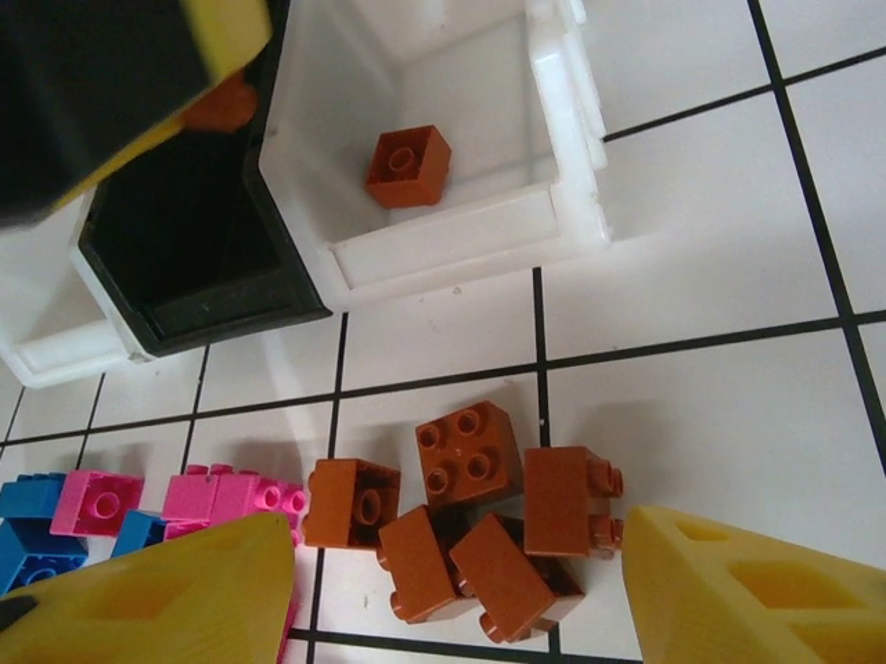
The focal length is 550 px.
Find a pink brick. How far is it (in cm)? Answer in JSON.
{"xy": [97, 498], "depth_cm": 28.0}
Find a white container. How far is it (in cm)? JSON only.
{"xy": [493, 72], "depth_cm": 28.1}
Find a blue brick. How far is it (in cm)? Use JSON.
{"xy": [29, 497], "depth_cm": 29.3}
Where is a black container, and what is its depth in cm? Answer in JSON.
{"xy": [186, 242], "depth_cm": 30.8}
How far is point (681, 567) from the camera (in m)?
0.07
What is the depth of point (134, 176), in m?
0.29
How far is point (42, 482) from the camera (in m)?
0.29
